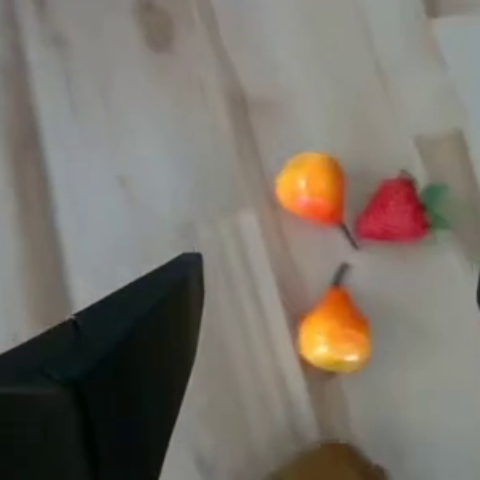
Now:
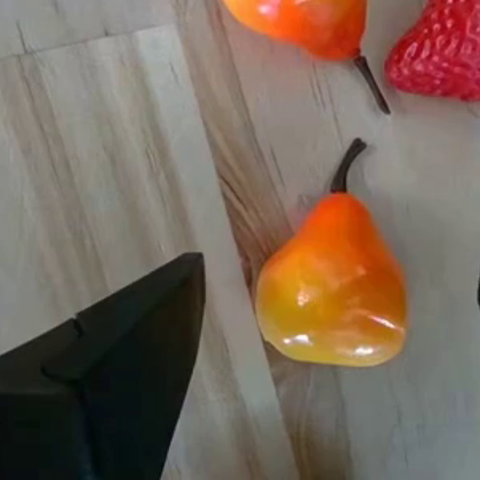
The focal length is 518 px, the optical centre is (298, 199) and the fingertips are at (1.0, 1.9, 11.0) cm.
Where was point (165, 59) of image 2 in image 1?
[250, 227]
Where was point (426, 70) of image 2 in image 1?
[373, 228]
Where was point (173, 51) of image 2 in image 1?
[254, 224]
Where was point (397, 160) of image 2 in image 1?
[363, 272]
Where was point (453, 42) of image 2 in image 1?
[382, 216]
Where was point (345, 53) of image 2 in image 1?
[335, 222]
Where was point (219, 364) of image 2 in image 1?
[277, 376]
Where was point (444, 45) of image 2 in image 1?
[378, 217]
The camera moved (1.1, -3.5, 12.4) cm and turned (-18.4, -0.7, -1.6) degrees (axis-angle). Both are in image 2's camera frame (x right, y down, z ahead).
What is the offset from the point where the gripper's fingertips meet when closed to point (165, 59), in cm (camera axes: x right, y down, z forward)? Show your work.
Same point in image 1: (250, 227)
Lens distortion: small
With the camera's turn undone = (250, 227) rotated by (18.4, 0.7, 1.6) degrees = (256, 56)
Disparity in x = 256 - 165 = 91 px
Pixels from centre = 256 - 298 = -42 px
Depth = (focal length * move right - pixels from centre * move ahead) / disparity = (518 * 1.1 - (-42) * 12.4) / 91 = (569.8 - (-520.8)) / 91 = 1090.6 / 91 = 12.0 cm
Right of the camera = (x - centre x) * depth / focal length = (165 - 298) * 12.0 / 518 = -3.1 cm
Down from the camera = (y - centre y) * depth / focal length = (59 - 199) * 12.0 / 518 = -3.2 cm
From the fingertips = (right, down, depth) - fingertips = (-3.1, -3.2, 12.0) - (1.0, 1.9, 11.0) = (-4.1, -5.1, 1.0) cm
If I closed now, would that point be between the fingertips? no
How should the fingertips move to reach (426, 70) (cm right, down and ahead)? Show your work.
Same point in image 1: (373, 228)
Lens distortion: small
With the camera's turn undone = (373, 228) rotated by (18.4, 0.7, 1.6) degrees = (384, 61)
Disparity in x = 384 - 426 = -42 px
Pixels from centre = 384 - 298 = 86 px
Depth = (focal length * move right - pixels from centre * move ahead) / disparity = (518 * 1.1 - 86 * 12.4) / (-42) = (569.8 - 1066.4) / (-42) = -496.6 / (-42) = 11.8 cm
Right of the camera = (x - centre x) * depth / focal length = (426 - 298) * 11.8 / 518 = 2.9 cm
Down from the camera = (y - centre y) * depth / focal length = (70 - 199) * 11.8 / 518 = -2.9 cm
From the fingertips = (right, down, depth) - fingertips = (2.9, -2.9, 11.8) - (1.0, 1.9, 11.0) = (1.9, -4.8, 0.8) cm
If I closed now, would that point be between the fingertips? no
